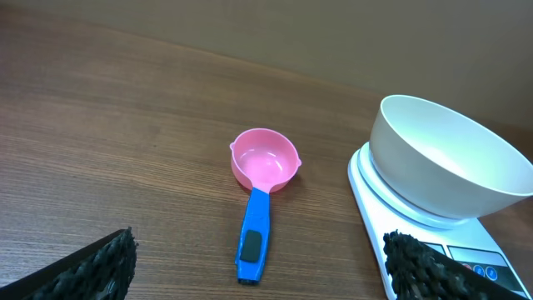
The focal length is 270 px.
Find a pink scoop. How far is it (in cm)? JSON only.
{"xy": [265, 161], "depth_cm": 31.7}
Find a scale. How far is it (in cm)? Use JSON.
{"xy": [460, 237], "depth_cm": 28.5}
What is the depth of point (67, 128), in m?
0.291
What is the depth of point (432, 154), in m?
0.361
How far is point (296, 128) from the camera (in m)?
0.411
